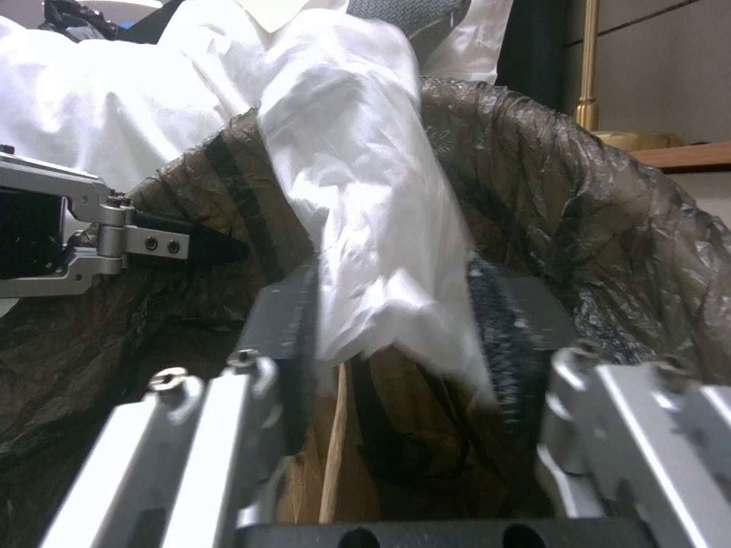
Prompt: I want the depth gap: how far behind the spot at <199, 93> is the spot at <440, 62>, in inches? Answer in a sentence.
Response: Taking the spot at <199, 93> as the reference, the spot at <440, 62> is farther away by 8.2 inches.

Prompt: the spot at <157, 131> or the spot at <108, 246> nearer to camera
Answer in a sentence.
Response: In the depth comparison of the spot at <157, 131> and the spot at <108, 246>, the closer one is the spot at <108, 246>.

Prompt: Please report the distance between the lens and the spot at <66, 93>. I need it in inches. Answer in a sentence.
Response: In this image, the depth of the spot at <66, 93> is roughly 12.6 inches.

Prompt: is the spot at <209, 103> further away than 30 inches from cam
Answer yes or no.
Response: No

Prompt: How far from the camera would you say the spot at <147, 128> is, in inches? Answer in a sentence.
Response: In this image, the depth of the spot at <147, 128> is roughly 13.5 inches.

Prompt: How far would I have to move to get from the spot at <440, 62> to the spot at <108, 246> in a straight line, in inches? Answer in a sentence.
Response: A straight line from the spot at <440, 62> to the spot at <108, 246> would be 20.5 inches long.

